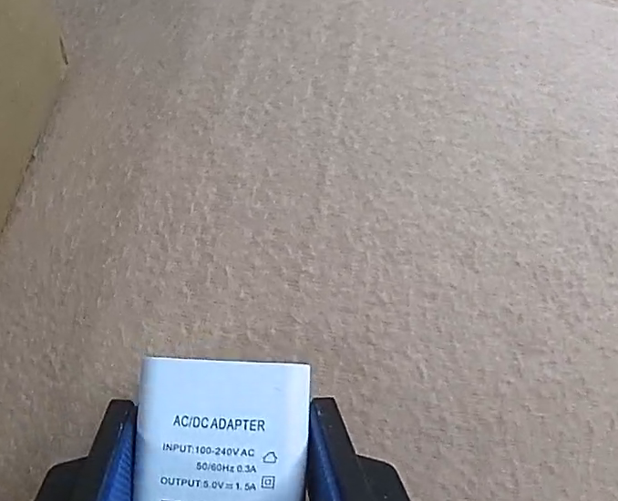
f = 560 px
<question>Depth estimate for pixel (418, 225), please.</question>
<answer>14.7 cm</answer>
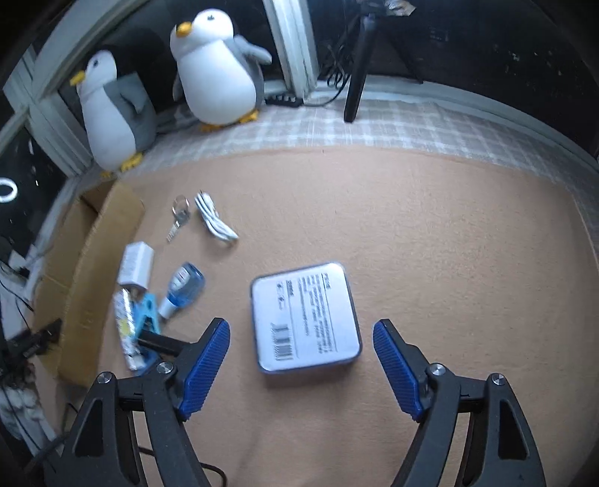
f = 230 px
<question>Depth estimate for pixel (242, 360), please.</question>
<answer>16.5 cm</answer>
